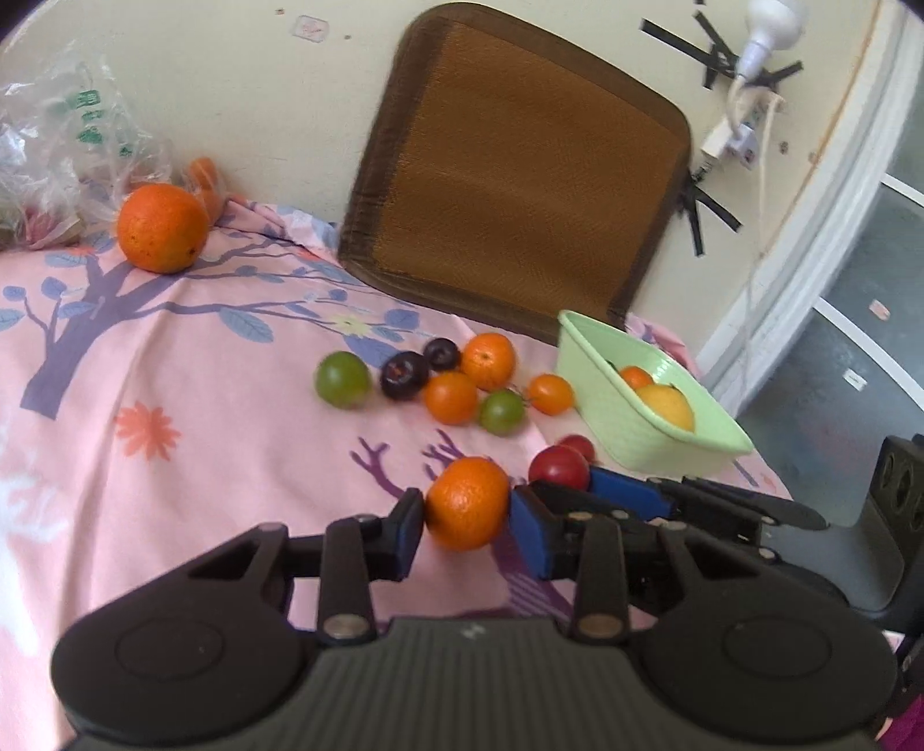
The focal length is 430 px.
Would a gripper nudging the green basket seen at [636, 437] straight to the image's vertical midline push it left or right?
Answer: left
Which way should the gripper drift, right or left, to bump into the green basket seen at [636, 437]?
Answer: right
